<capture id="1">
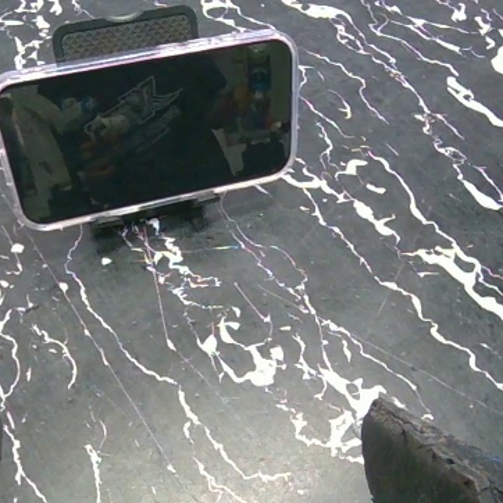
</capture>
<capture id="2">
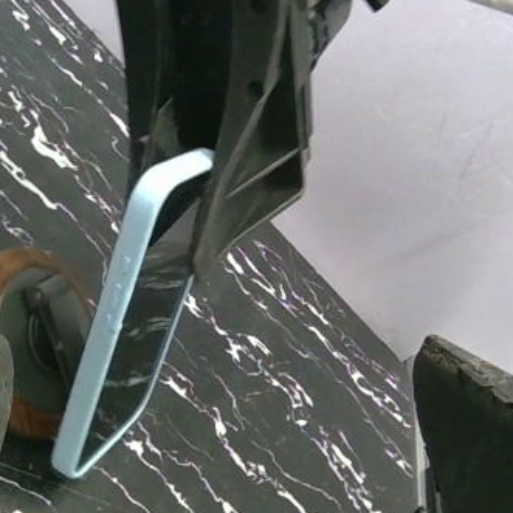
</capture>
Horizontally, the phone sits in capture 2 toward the left.
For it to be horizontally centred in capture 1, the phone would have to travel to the right.
